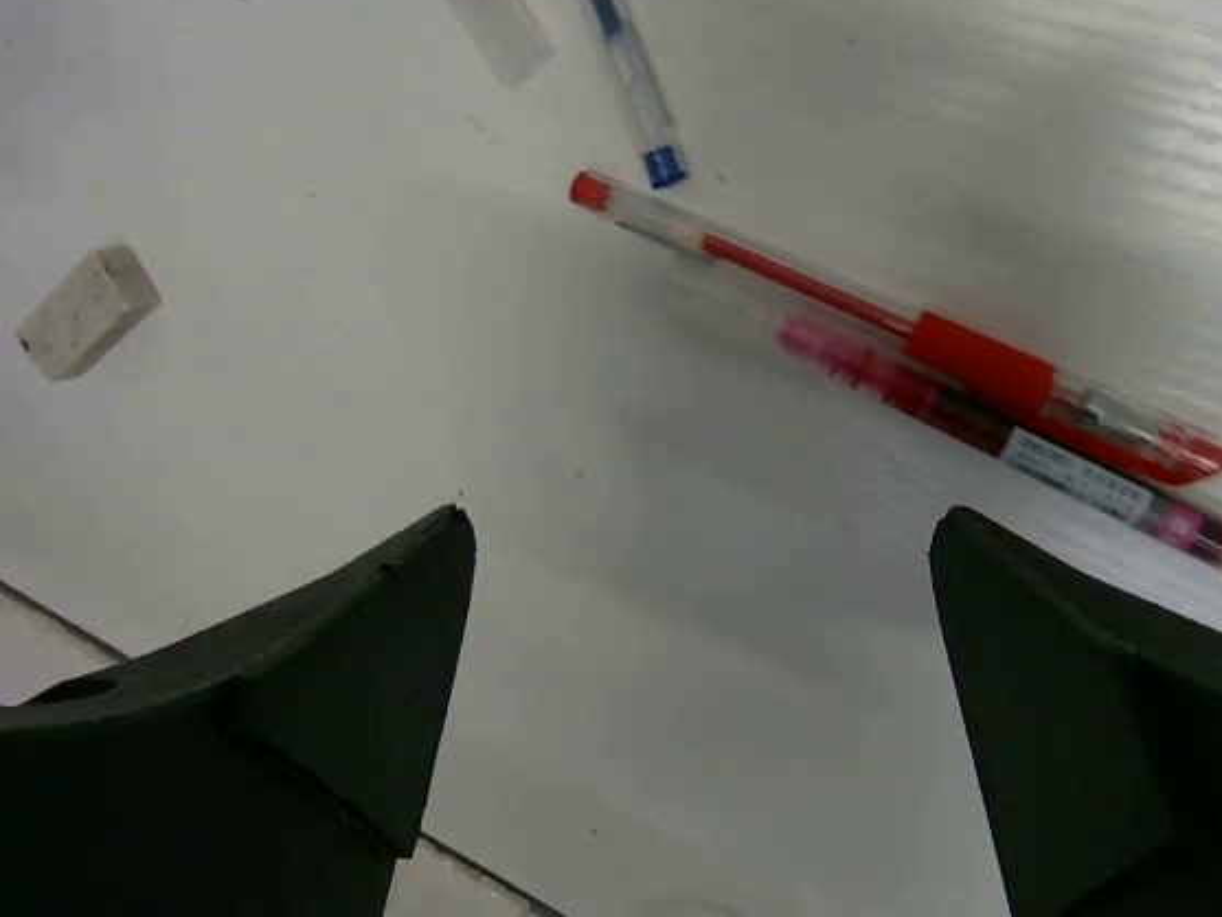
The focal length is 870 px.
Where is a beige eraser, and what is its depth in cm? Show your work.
Position in the image: (110, 292)
Edge pixels: (60, 283), (115, 342)
Size in the image = sqrt((115 - 60)^2 + (342 - 283)^2) = 81 px
Actual size: about 2.3 cm
Depth = focal length * actual size / size in the image = 870 * 2.3 / 81 = 24.7 cm
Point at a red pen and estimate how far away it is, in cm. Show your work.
Position in the image: (1133, 439)
Edge pixels: (572, 191), (1212, 473)
Size in the image = sqrt((1212 - 572)^2 + (473 - 191)^2) = 699 px
Actual size: about 14.6 cm
Depth = focal length * actual size / size in the image = 870 * 14.6 / 699 = 18.2 cm
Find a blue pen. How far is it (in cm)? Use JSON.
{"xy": [646, 110], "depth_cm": 19.0}
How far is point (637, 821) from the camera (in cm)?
25.3
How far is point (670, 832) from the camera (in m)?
0.249
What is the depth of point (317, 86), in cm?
22.2
